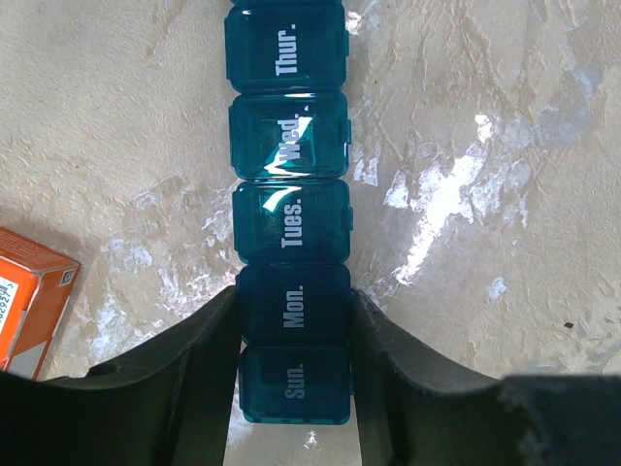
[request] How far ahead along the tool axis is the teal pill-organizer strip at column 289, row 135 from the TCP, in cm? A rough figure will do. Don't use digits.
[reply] three centimetres
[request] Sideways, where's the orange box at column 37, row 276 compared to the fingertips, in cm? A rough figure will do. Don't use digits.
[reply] nine centimetres left
